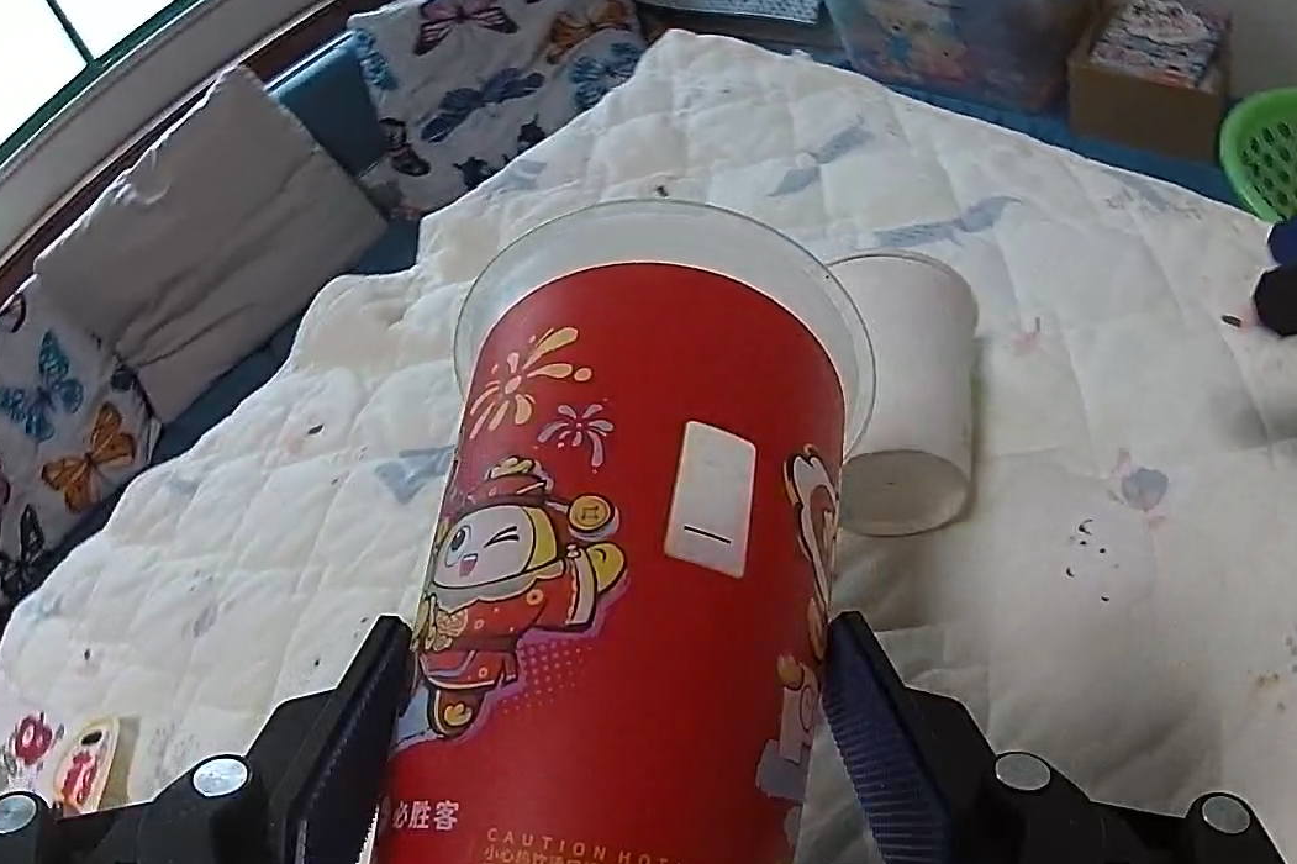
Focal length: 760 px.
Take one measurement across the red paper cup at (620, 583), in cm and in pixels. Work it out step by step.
True span ≈ 5.9 cm
Edges: (431, 553), (828, 617)
Apparent span = √((828 - 431)² + (617 - 553)²) = 402 px
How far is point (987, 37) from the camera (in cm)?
86.4
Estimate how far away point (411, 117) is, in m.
1.41
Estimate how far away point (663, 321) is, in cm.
11.6
